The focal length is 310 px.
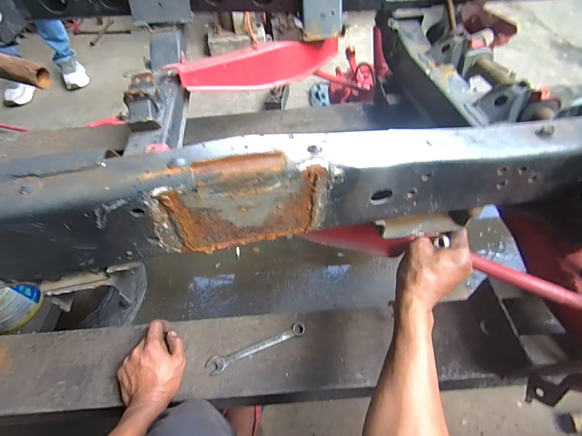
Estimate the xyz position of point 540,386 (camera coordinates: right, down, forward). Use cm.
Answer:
(36.4, 24.5, 45.6)

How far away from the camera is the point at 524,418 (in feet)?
2.48

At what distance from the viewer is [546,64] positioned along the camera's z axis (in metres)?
1.55

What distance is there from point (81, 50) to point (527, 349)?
7.778 ft

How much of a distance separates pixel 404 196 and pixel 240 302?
76.0 centimetres

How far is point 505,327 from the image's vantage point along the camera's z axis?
46.9cm

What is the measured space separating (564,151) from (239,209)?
0.35 metres

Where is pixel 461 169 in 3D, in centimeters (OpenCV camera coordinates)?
(18.0, -5.1, 32.9)

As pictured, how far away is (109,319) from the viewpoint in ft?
3.08

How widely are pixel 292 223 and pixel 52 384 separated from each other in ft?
1.67

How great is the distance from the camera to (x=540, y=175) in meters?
0.35

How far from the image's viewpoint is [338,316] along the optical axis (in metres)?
0.56

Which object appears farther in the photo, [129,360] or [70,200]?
[129,360]

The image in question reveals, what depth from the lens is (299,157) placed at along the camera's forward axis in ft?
0.96

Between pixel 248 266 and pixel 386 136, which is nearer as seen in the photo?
pixel 386 136

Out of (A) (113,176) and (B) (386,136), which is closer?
(A) (113,176)

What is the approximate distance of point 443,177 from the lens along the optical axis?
13.14 inches

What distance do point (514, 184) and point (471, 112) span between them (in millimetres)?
327

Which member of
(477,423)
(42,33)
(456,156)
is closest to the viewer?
(456,156)

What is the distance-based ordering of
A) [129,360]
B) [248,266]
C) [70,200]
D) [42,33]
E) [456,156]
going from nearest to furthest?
[70,200] < [456,156] < [129,360] < [248,266] < [42,33]

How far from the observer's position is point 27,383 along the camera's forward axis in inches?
20.47

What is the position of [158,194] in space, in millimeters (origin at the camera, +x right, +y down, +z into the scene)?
(-115, -20, 270)

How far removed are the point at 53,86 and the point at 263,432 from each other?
185.7 centimetres
